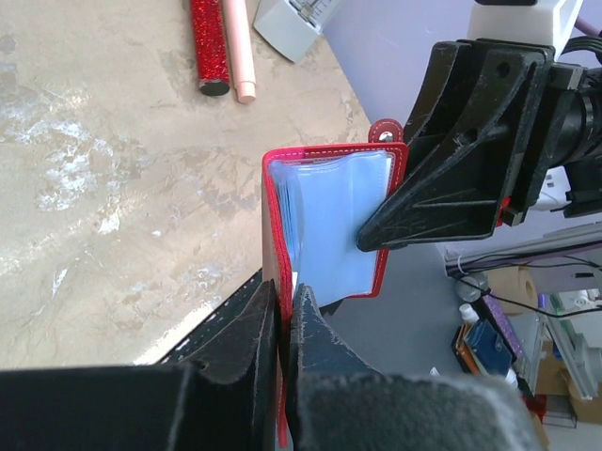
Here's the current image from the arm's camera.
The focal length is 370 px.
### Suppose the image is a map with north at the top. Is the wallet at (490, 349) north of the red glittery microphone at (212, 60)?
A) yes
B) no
B

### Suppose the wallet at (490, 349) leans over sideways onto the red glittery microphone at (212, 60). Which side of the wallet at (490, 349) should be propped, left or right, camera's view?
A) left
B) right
A

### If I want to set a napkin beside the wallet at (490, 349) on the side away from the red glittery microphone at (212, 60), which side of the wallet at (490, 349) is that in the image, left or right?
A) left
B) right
B

